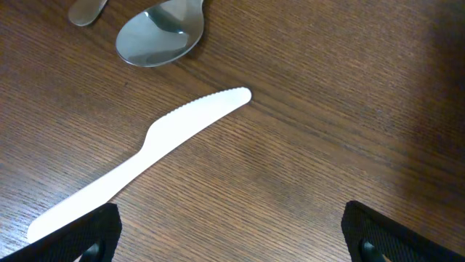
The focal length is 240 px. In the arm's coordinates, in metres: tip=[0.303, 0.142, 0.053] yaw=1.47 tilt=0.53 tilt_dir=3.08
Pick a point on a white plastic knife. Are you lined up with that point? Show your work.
White plastic knife: pixel (145, 156)
Where the gripper would land: (234, 188)
Gap right in the picture ≈ -0.060 m
Gap up in the picture ≈ 0.021 m
Picture right, in the arm's axes = (cos(yaw), sin(yaw)) = (cos(1.47), sin(1.47)) = (0.101, 0.995)
Picture up, in the arm's axes = (-sin(yaw), cos(yaw)) = (-0.995, 0.101)
Move = gap right × picture right + gap up × picture up = -0.060 × (0.101, 0.995) + 0.021 × (-0.995, 0.101) = (-0.027, -0.058) m
Target = tip + move = (0.303, 0.142) + (-0.027, -0.058) = (0.276, 0.084) m
Distance to move = √((-0.027)² + (-0.058)²) = 0.064 m
Lined up (within 0.02 m)? 0.064 ≥ 0.02, so no
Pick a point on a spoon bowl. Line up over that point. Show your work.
Spoon bowl: pixel (160, 36)
Where the gripper would land: (234, 188)
Gap right in the picture ≈ -0.052 m
Gap up in the picture ≈ 0.103 m
Picture right, in the arm's axes = (cos(yaw), sin(yaw)) = (cos(1.47), sin(1.47)) = (0.101, 0.995)
Picture up, in the arm's axes = (-sin(yaw), cos(yaw)) = (-0.995, 0.101)
Move = gap right × picture right + gap up × picture up = -0.052 × (0.101, 0.995) + 0.103 × (-0.995, 0.101) = (-0.108, -0.041) m
Target = tip + move = (0.303, 0.142) + (-0.108, -0.041) = (0.195, 0.101) m
Distance to move = √((-0.108)² + (-0.041)²) = 0.116 m
Lined up before moving (within 0.02 m)? 0.116 ≥ 0.02, so no
